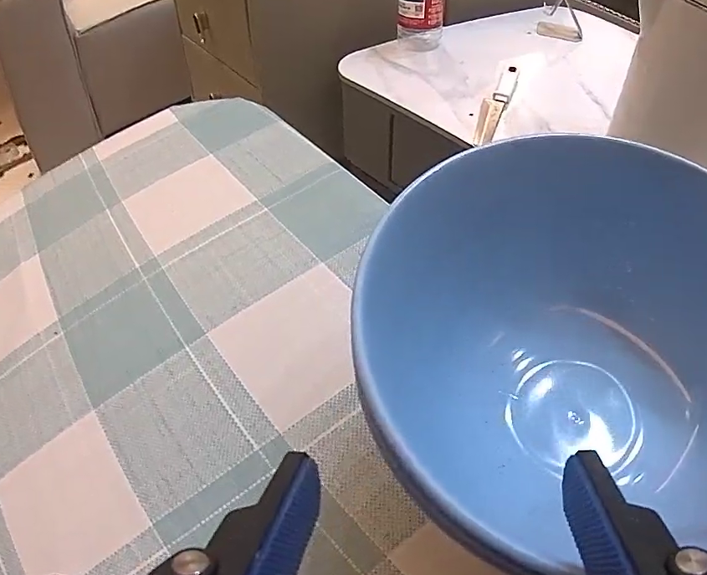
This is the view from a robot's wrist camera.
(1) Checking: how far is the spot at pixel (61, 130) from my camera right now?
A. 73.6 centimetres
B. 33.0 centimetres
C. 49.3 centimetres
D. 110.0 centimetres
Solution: D. 110.0 centimetres
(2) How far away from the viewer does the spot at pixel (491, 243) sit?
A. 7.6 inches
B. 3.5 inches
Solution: A. 7.6 inches
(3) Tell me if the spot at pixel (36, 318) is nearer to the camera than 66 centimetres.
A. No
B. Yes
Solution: B. Yes
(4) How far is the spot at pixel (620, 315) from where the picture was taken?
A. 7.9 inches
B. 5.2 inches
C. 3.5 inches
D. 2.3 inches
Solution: A. 7.9 inches
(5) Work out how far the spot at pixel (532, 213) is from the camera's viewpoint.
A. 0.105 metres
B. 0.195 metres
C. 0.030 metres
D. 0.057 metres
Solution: B. 0.195 metres
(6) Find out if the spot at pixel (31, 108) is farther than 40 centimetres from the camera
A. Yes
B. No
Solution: A. Yes
